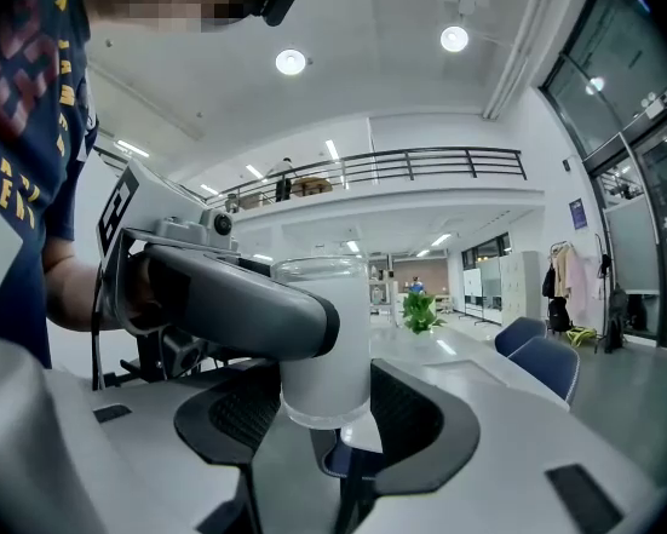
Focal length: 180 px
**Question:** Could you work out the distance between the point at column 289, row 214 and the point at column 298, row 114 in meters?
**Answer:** Straight line: 2.58 metres.

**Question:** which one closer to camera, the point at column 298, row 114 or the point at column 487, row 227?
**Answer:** Pretty sure it's the point at column 298, row 114.

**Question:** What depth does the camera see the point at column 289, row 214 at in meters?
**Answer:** That's 3.45 metres.

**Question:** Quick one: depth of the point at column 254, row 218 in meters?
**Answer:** Depth: 3.62 metres.

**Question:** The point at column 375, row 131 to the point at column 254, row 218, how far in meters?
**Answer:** Roughly 3.32 metres.

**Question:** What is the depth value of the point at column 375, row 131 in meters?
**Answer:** The depth is 3.51 metres.

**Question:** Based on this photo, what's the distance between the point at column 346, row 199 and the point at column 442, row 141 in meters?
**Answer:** Roughly 2.60 metres in a straight line.

